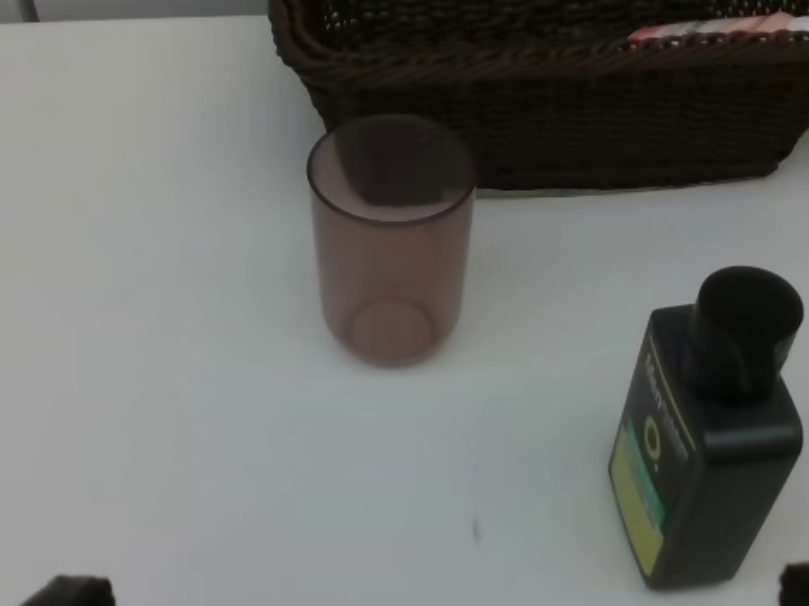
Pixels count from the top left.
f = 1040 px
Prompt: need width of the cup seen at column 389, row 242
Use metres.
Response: 0.063 metres.

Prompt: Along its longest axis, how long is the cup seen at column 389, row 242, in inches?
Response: 4.3 inches.

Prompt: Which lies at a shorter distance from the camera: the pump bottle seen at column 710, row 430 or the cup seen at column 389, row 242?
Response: The pump bottle.

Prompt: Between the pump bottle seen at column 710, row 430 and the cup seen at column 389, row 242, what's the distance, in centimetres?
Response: 14.3 centimetres.

